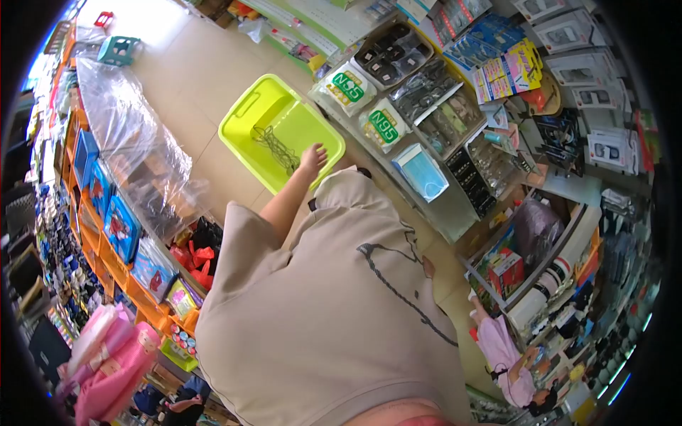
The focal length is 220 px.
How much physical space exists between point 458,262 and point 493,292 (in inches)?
21.82

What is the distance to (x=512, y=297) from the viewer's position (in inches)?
36.49

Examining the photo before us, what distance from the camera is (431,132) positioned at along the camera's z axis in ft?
2.173

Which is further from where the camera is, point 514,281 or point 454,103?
point 514,281

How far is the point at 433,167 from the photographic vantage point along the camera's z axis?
661 millimetres

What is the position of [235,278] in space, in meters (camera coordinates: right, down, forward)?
(-0.116, 0.074, 0.225)

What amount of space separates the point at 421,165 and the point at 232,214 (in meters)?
0.586

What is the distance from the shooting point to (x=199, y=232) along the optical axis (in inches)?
54.89

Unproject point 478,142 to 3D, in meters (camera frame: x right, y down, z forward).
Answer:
(0.510, -0.252, 0.633)

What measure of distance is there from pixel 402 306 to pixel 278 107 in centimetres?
110.5

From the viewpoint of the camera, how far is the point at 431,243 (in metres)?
1.691

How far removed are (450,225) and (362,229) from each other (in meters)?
0.542

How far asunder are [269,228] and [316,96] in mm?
490

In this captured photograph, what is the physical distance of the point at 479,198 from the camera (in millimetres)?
683

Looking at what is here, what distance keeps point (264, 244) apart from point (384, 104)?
0.529 meters

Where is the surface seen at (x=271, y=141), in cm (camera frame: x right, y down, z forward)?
(-35.2, -39.1, 111.1)

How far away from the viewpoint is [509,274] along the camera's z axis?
4.180 ft

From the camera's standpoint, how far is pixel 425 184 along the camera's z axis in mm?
684

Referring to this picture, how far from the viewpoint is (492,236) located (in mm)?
1514
